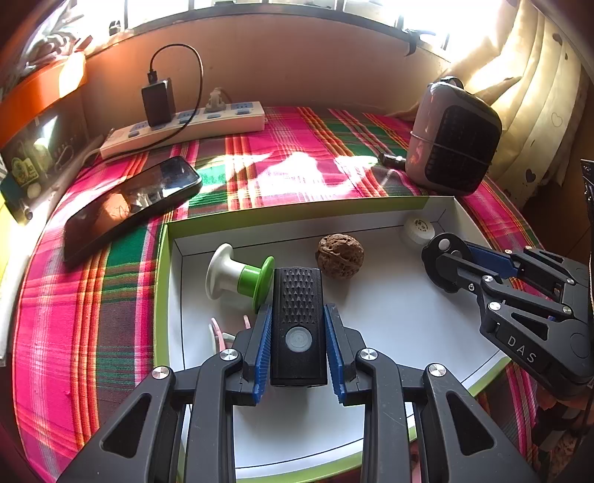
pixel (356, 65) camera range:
34 cm
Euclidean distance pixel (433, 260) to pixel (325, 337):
11 cm
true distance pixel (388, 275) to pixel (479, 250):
8 cm
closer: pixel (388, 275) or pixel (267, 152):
pixel (388, 275)
